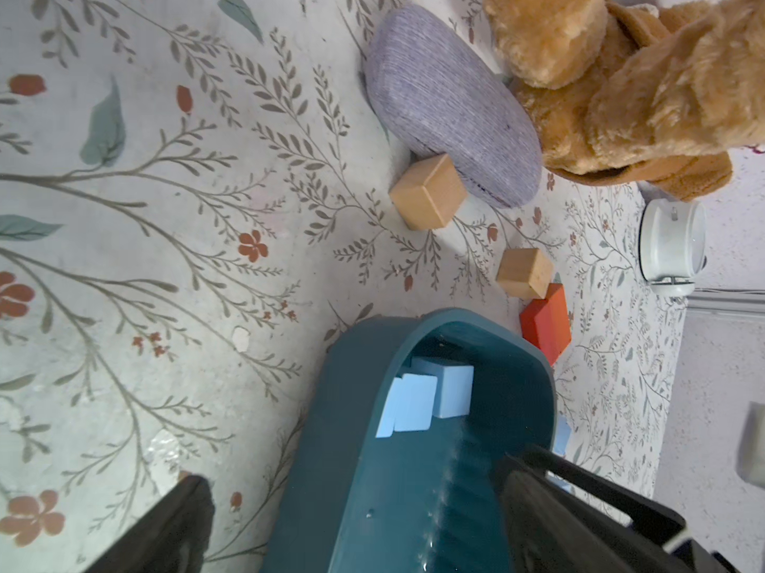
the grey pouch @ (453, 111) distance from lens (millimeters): 192
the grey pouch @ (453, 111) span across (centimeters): 6.4
